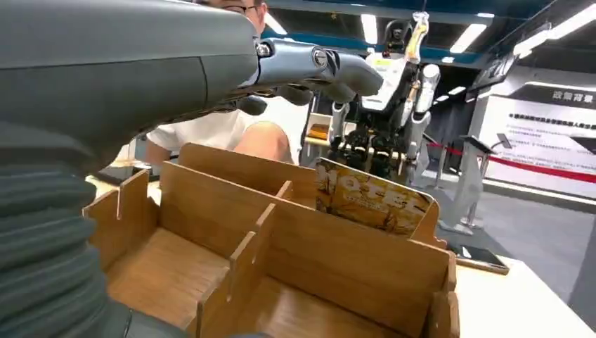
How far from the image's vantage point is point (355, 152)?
7.393 ft

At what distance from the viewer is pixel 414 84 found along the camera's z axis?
1.969 m

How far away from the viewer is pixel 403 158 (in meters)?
2.109

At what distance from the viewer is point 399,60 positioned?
1.924m

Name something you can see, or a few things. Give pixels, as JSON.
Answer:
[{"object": "back wall", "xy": [368, 203]}]
